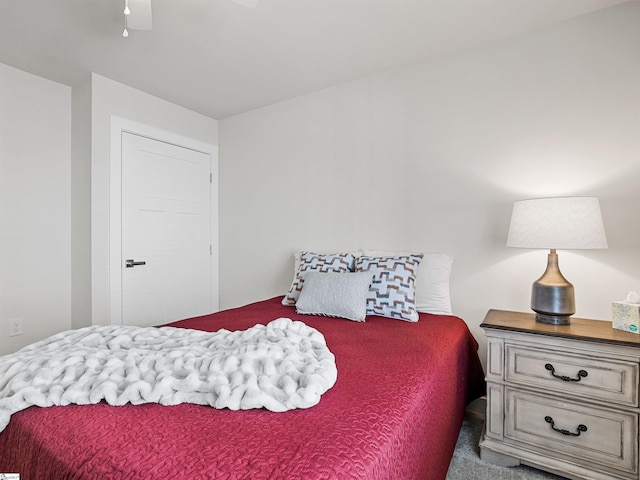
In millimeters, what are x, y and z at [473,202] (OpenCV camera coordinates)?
(1012, -247, 2209)

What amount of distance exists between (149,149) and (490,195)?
9.40 ft

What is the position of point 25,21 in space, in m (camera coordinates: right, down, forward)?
(-1.79, -1.33, 2.04)

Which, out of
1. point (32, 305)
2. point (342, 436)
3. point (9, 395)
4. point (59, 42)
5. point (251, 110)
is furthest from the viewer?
point (251, 110)

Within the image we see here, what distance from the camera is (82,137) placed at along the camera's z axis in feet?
9.14

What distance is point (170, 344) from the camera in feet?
4.27

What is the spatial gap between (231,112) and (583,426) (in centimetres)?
357

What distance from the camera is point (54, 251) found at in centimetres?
281

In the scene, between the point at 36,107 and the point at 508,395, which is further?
the point at 36,107

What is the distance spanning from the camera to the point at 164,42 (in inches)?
88.0

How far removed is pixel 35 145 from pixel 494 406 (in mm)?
3695

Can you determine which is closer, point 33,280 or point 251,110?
point 33,280

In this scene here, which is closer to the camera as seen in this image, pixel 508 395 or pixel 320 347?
pixel 320 347

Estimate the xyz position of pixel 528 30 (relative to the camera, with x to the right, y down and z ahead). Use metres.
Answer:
(1.27, -1.28, 2.05)

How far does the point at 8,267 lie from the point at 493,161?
3606 millimetres

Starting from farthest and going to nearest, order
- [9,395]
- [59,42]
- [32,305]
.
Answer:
[32,305]
[59,42]
[9,395]

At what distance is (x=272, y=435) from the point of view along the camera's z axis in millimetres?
769

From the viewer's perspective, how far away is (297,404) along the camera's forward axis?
0.88m

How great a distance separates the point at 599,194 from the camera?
1.84 metres

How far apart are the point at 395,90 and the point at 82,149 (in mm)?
2588

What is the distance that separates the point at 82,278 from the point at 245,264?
1.38 m

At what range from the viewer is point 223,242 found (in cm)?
364

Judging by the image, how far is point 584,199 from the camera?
1.60 meters
